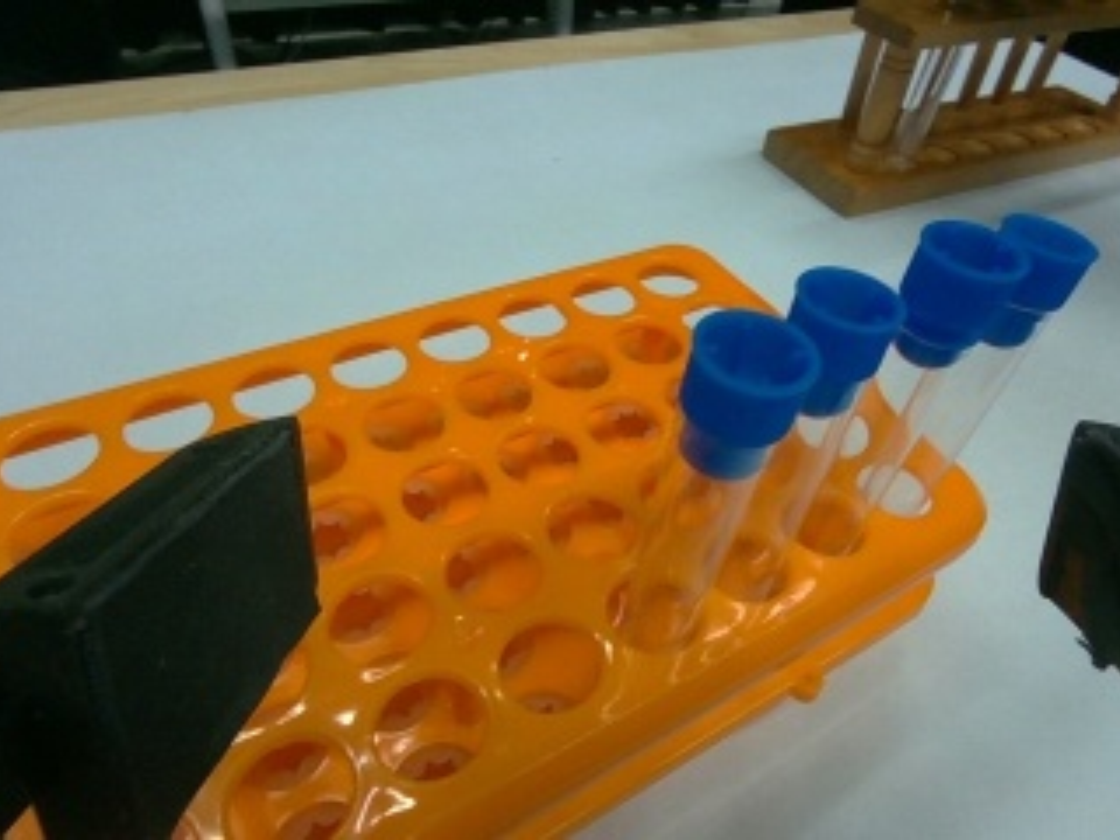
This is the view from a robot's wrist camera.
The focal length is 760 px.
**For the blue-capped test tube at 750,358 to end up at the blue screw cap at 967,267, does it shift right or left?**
right

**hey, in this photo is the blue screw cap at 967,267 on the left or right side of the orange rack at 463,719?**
right

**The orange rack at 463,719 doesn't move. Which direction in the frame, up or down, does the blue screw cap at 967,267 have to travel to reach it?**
down

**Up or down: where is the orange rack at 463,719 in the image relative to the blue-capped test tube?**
down

